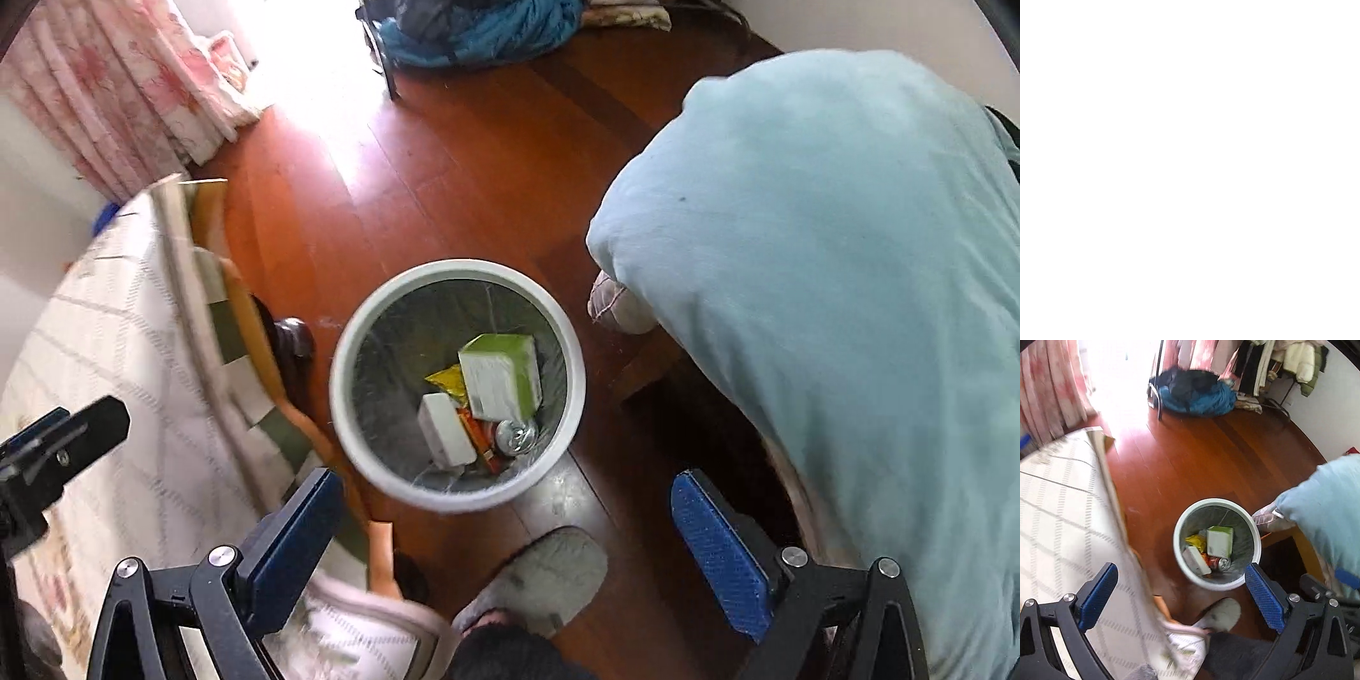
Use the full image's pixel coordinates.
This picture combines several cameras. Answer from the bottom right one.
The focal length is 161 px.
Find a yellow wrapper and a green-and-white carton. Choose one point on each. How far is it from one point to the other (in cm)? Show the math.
Yellow wrapper: at (1195, 542), depth ≈ 56.9 cm
Green-and-white carton: at (1220, 541), depth ≈ 50.1 cm
Offset across the image ≈ 7.5 cm
Depth offset = 56.9 - 50.1 = 6.8 cm
Straight-line distance = √(offset across the image² + depth offset²) = √(7.5² + 6.8²) = 10.1 cm
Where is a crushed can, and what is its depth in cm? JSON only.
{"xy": [1223, 563], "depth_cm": 50.5}
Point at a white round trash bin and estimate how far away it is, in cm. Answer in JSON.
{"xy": [1179, 533], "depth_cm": 39.9}
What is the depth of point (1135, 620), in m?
0.175
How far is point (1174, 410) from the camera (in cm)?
93.1
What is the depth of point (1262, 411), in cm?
122.1
